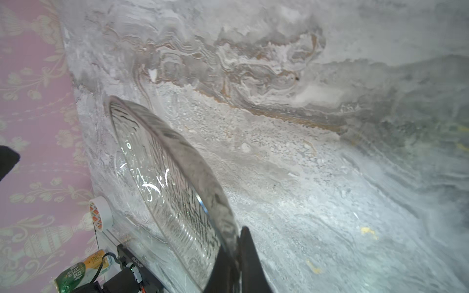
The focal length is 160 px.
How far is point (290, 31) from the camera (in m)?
0.134
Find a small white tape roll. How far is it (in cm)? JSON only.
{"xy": [100, 210], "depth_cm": 44.0}
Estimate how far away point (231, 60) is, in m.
0.167
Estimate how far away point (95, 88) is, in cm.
36.1
